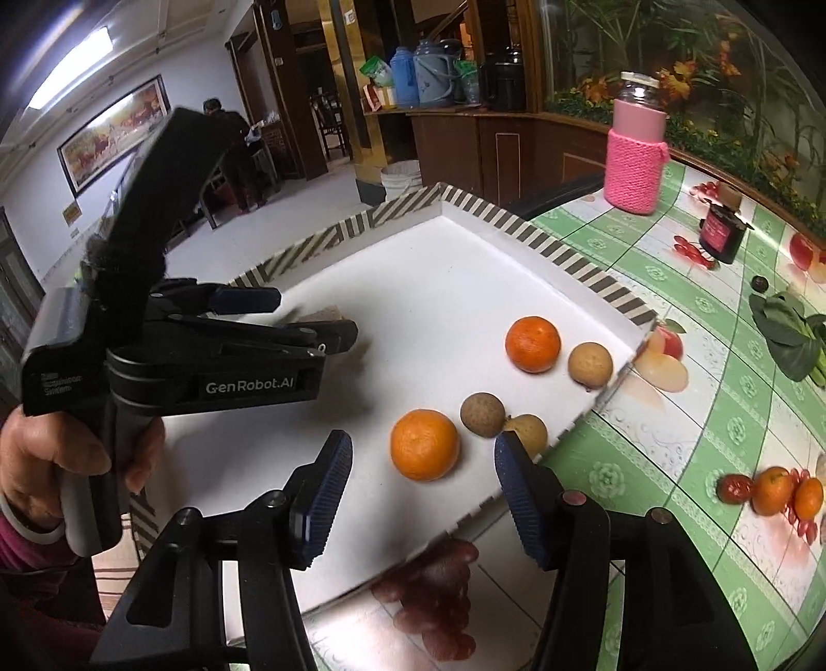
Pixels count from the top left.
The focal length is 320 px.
Operator: The pink bottle: which way does the tangerine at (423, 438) have to move to get there, right or left?
Robot: right
Operator: The tray at (434, 273) is where the tangerine needs to go. Does it have to move closer to the camera or farther from the camera?
Robot: farther
Operator: In this photo, with respect to the pink bottle, does the tray at (434, 273) appear left or right?
Robot: left
Operator: Seen from the camera, does the pink bottle have to move closer or farther to get over to the tangerine?
Robot: closer
Operator: Is the tangerine narrow enough to fit between fingers with a 8cm opening?
Robot: Yep
Operator: To bring the tray at (434, 273) over to the tangerine, does the robot need to move it down or up in the image?
Robot: down
